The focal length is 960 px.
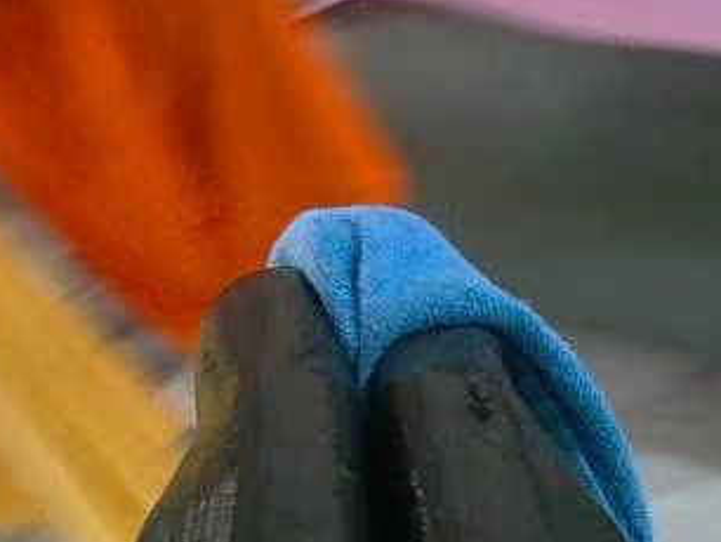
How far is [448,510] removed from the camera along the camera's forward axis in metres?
0.06

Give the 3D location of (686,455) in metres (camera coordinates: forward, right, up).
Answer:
(0.913, 0.304, -0.175)

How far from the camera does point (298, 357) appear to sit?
7.5cm

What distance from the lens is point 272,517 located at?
0.198 feet

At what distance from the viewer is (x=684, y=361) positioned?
3.111ft

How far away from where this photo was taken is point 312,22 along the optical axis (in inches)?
32.32

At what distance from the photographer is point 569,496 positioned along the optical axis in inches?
2.54

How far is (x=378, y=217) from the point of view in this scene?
0.316 ft

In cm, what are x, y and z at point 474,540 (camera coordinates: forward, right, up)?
(6.1, 0.7, -1.7)

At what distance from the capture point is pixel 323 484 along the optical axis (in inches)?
2.49

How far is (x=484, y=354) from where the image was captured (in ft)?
0.26
